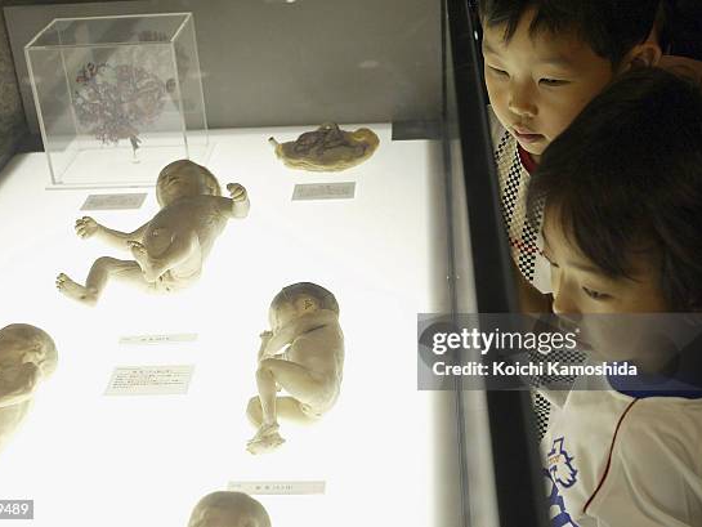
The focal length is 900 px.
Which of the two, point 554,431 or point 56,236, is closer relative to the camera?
point 554,431

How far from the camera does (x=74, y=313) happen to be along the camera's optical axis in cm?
160

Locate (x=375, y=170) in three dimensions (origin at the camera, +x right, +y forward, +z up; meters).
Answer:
(0.05, 2.00, 0.21)

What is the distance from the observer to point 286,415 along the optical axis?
128 centimetres

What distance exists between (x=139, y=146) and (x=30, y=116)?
337mm

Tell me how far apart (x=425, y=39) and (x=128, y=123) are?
0.70 meters

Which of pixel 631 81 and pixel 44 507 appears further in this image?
pixel 44 507

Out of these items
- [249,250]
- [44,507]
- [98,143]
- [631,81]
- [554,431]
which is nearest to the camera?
[631,81]

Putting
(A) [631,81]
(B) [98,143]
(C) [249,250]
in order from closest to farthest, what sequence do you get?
(A) [631,81] → (C) [249,250] → (B) [98,143]

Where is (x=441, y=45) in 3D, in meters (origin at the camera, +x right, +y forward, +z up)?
(0.20, 2.01, 0.49)

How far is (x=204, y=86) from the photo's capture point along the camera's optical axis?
2090mm

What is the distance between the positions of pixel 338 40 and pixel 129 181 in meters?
0.57

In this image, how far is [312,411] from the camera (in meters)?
1.29

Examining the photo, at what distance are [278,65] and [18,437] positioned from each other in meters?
1.09

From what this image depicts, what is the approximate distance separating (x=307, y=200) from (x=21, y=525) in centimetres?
92

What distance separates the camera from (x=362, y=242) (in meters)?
1.75

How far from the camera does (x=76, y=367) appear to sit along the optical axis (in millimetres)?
1468

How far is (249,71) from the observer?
209cm

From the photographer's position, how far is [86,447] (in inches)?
52.0

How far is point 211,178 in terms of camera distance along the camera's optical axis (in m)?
1.70

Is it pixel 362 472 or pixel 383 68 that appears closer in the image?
pixel 362 472

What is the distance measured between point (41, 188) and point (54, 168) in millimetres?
61

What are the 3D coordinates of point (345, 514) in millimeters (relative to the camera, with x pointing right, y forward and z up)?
(-7, 1180, -329)
